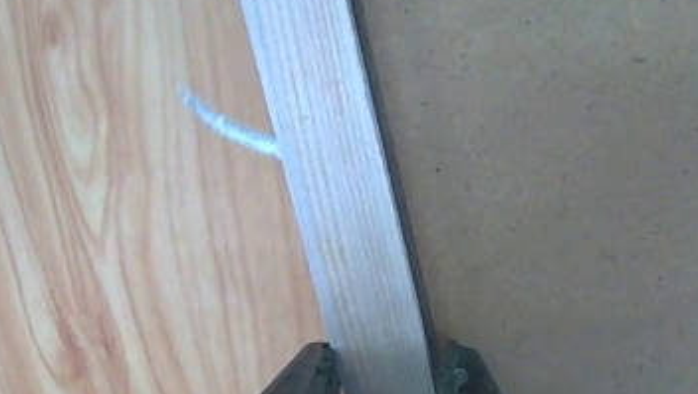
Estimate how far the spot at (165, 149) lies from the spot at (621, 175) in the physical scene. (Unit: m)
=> about 0.093 m
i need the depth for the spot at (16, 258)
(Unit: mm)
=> about 192 mm
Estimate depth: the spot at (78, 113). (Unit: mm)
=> about 183 mm
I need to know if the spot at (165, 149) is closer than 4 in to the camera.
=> no
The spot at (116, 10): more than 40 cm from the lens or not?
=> no
